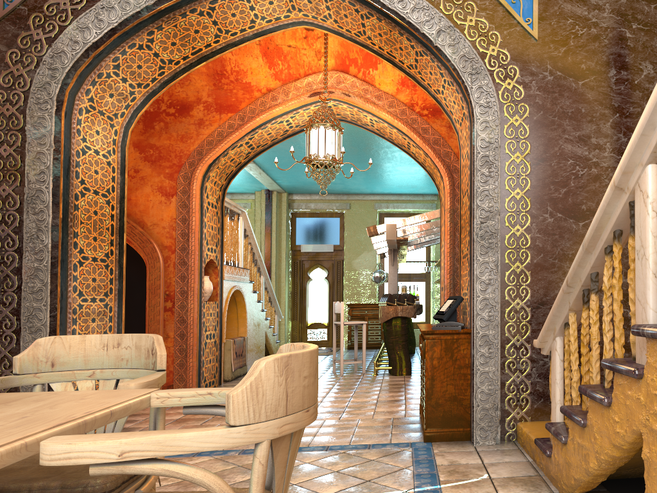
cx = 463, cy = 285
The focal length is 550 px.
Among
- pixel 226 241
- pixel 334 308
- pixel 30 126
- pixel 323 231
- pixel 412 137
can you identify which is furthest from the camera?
pixel 323 231

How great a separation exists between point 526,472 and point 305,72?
6.56 meters

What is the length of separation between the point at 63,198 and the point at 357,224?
1113 cm

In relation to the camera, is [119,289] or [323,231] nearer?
[119,289]

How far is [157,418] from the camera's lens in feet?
8.10

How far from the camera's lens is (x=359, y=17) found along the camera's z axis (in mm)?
5454

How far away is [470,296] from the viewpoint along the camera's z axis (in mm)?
5146

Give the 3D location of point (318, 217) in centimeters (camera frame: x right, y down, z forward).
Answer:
(-415, -197, 1588)

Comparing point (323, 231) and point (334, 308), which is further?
point (323, 231)

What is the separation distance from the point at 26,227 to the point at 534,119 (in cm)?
449

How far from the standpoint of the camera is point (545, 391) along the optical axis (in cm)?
510

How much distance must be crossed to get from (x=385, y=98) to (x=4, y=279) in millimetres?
5229

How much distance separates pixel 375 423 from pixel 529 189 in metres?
2.93

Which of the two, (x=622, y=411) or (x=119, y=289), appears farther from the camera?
(x=119, y=289)

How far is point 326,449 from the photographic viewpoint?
488 cm

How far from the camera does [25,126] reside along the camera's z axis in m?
4.69

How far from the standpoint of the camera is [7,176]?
183 inches

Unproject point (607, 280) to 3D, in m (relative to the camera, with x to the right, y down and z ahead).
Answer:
(0.82, -0.03, 3.04)

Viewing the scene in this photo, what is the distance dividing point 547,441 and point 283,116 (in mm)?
6509

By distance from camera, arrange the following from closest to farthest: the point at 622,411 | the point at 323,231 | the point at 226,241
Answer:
the point at 622,411
the point at 226,241
the point at 323,231

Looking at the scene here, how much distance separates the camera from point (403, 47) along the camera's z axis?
554cm

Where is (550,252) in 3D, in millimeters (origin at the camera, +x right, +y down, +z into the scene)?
(841, -311, 5145)

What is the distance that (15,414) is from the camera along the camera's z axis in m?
1.54
